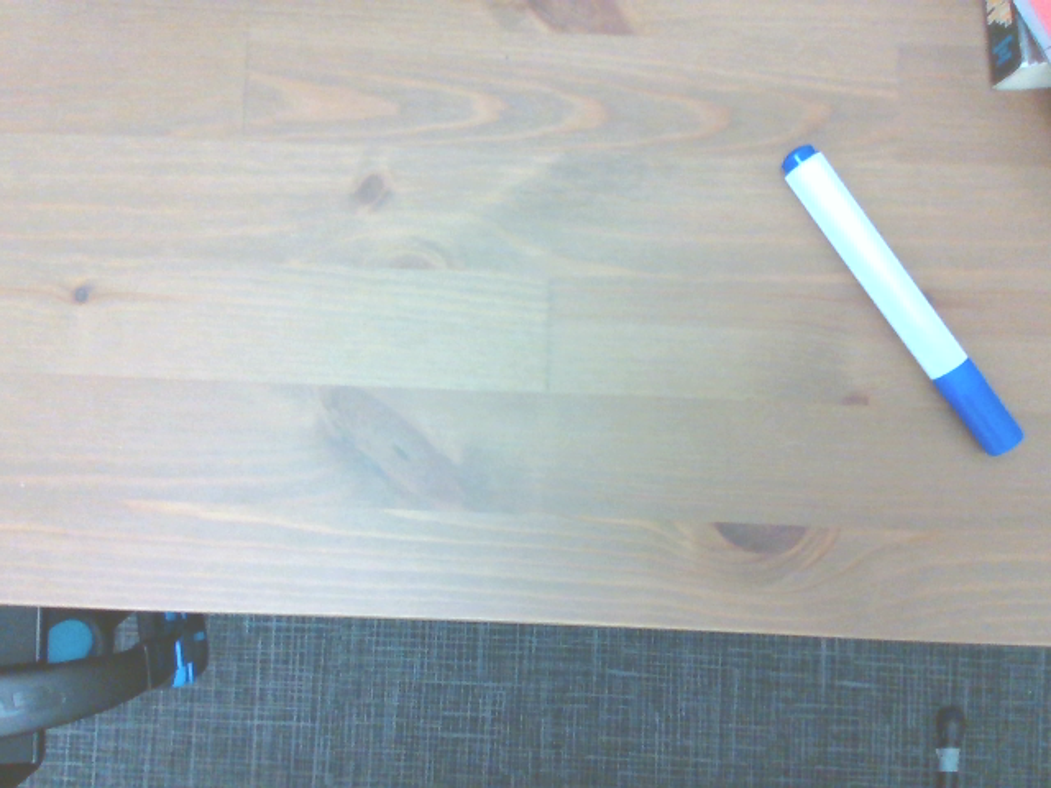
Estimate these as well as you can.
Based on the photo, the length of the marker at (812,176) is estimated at 13.1cm.
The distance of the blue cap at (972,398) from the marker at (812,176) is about 9.7cm.
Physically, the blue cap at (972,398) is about 3.4cm in length.
